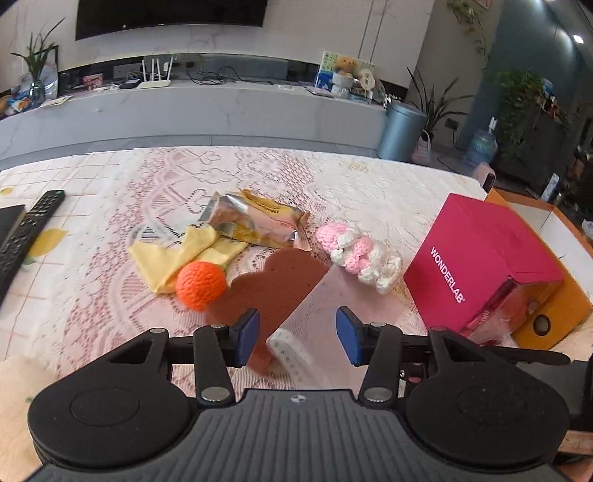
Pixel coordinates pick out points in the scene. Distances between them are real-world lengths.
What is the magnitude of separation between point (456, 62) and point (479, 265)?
2403mm

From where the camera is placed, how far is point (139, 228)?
28.4 centimetres

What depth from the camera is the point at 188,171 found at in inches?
15.39

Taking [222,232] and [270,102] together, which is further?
[270,102]

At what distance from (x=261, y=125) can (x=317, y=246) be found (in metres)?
1.45

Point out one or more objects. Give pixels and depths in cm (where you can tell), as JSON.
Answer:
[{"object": "orange ball", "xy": [200, 284], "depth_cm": 19.7}, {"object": "pink-and-white knitted toy", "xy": [361, 256], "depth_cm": 24.5}, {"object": "magenta box", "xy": [478, 260], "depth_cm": 19.7}, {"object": "lace tablecloth", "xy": [111, 308]}, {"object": "yellow cloth", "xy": [174, 256], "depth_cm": 26.3}, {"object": "foil packet", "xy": [256, 221], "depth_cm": 26.9}]

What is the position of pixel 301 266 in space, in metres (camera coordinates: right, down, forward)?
(0.004, 0.016, 0.244)

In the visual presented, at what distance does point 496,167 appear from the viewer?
2.21 metres

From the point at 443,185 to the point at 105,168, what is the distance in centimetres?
68.2

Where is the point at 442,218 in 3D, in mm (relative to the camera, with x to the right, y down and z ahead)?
(145, -30, 247)

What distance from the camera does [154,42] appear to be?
1161 mm

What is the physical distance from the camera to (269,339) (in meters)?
0.18

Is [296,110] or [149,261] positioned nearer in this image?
[149,261]

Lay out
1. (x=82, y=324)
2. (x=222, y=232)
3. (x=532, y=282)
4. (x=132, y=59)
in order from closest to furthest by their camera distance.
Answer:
(x=532, y=282), (x=82, y=324), (x=222, y=232), (x=132, y=59)

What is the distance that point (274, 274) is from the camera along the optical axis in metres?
0.23

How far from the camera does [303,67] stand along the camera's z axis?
61.07 inches

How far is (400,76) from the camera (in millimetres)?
1668

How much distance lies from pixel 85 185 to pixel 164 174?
134mm
